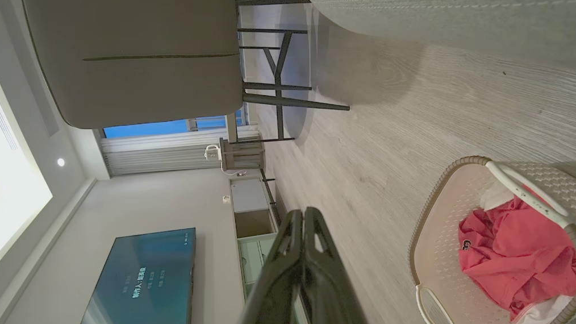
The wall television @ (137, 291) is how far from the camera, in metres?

About 2.08 meters.

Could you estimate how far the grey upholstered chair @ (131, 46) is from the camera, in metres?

About 0.80 meters.

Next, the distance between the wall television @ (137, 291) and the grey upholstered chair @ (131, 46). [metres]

About 1.94 meters.

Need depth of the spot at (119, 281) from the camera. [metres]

About 2.17 meters.

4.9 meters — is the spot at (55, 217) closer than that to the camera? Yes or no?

Yes.

